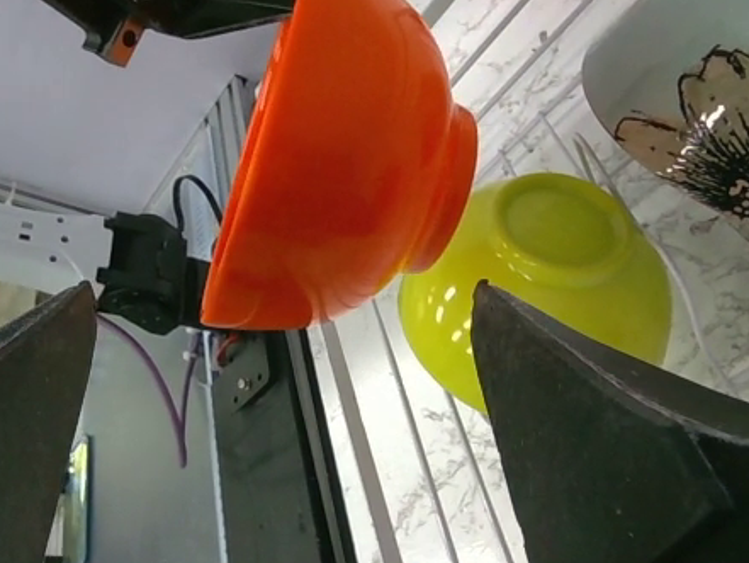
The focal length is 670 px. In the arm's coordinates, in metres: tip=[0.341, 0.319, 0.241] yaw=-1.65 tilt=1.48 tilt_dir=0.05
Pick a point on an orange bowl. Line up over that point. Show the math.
Orange bowl: pixel (352, 182)
Spot straight below the gripper: (740, 437)
Error right in the image ≈ 0.018 m (measured in the arm's xy plane; from this camera angle, the point appears left of the landing spot)
Error up in the image ≈ 0.024 m
Image right, in the arm's axes = (cos(yaw), sin(yaw)) = (cos(-1.65), sin(-1.65)) = (-0.079, -0.997)
Image up, in the arm's axes = (-sin(yaw), cos(yaw)) = (0.997, -0.079)
Move = error right * image right + error up * image up = 0.018 * (-0.079, -0.997) + 0.024 * (0.997, -0.079) = (0.023, -0.020) m
Goal = tip + move = (0.341, 0.319) + (0.023, -0.020) = (0.364, 0.299) m
Length of the move = sqrt(0.023^2 + (-0.020)^2) = 0.030 m
Lined up before moving (within 0.02 m)? 0.030 >= 0.02, so no
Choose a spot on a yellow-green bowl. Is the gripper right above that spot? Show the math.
Yellow-green bowl: pixel (552, 240)
Spot straight below the gripper: (740, 437)
Error right in the image ≈ -0.001 m
Error up in the image ≈ 0.056 m
Image right, in the arm's axes = (cos(yaw), sin(yaw)) = (cos(-1.65), sin(-1.65)) = (-0.079, -0.997)
Image up, in the arm's axes = (-sin(yaw), cos(yaw)) = (0.997, -0.079)
Move = error right * image right + error up * image up = -0.001 * (-0.079, -0.997) + 0.056 * (0.997, -0.079) = (0.056, -0.003) m
Goal = tip + move = (0.341, 0.319) + (0.056, -0.003) = (0.397, 0.316) m
Length of the move = sqrt(0.056^2 + (-0.003)^2) = 0.056 m
Lined up (within 0.02 m)? 0.056 >= 0.02, so no
